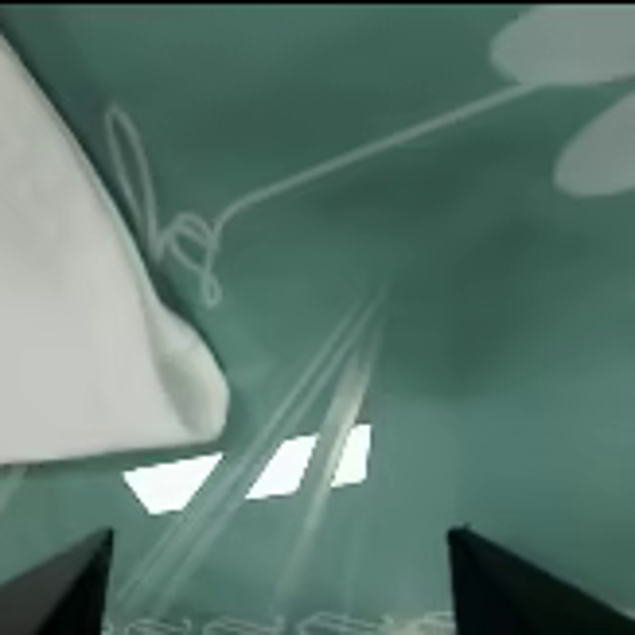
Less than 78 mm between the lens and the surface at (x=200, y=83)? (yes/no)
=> No
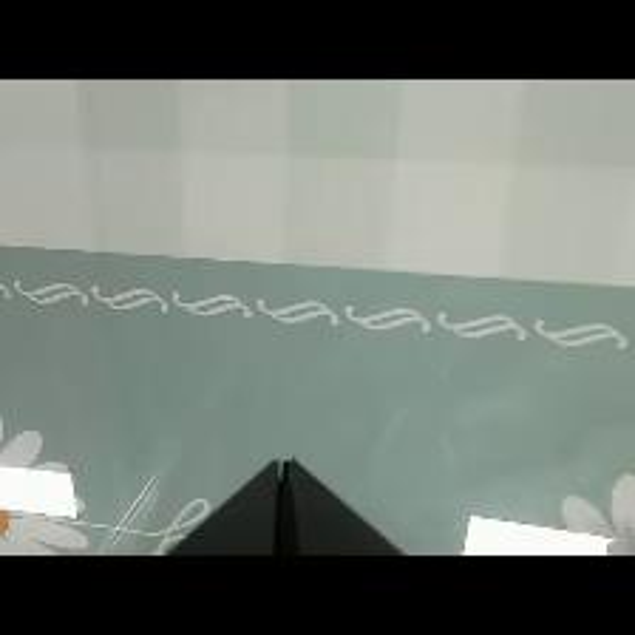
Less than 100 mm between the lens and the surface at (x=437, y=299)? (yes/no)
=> No
